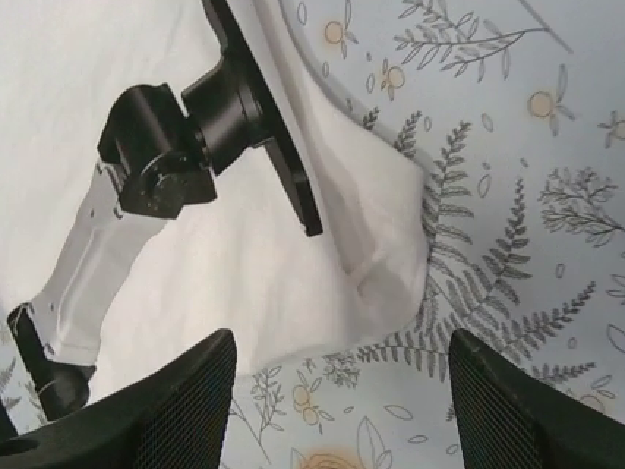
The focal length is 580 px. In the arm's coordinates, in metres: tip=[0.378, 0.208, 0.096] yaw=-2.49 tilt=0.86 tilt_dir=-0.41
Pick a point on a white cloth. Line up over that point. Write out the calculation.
White cloth: at (90, 13)
Going straight down, the gripper lands at: (451, 291)
Gap right in the picture ≈ -0.170 m
Gap up in the picture ≈ 0.118 m
Picture right, in the arm's axes = (cos(yaw), sin(yaw)) = (cos(-2.49), sin(-2.49)) = (-0.795, -0.606)
Picture up, in the arm's axes = (-sin(yaw), cos(yaw)) = (0.606, -0.795)
Move = gap right × picture right + gap up × picture up = -0.170 × (-0.795, -0.606) + 0.118 × (0.606, -0.795) = (0.207, 0.009) m
Goal = tip + move = (0.378, 0.208) + (0.207, 0.009) = (0.585, 0.217) m
Length of the move = √(0.207² + 0.009²) = 0.207 m
Lined up to begin with (within 0.02 m)? 0.207 ≥ 0.02, so no
